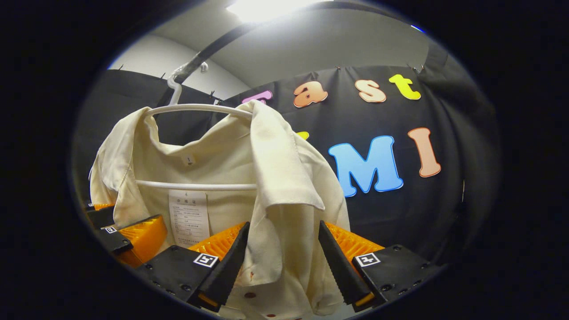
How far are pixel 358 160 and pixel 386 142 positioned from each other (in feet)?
0.60

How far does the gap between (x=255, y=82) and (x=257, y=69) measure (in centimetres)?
36.0

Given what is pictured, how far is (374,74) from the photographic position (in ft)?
2.05

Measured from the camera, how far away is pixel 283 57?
153.4 cm

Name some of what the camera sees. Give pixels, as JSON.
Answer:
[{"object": "white hanger", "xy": [195, 108]}]

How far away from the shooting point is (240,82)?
2.01 metres

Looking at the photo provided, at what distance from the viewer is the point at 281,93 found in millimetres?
871

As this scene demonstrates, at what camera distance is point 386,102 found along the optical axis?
1.871 ft

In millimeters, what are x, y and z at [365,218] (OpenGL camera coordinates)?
(354, -276, -513)

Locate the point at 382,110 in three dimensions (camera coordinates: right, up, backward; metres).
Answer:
(0.517, 0.324, -0.578)

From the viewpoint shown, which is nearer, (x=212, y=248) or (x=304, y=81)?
(x=212, y=248)

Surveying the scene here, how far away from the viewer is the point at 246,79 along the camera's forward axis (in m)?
1.99

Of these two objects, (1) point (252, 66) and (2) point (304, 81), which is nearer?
(2) point (304, 81)

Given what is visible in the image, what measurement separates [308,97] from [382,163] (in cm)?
60.0

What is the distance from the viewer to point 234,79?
1.89m

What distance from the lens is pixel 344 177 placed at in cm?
61.0

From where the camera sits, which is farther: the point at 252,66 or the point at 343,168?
the point at 252,66

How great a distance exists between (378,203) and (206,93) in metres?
1.56
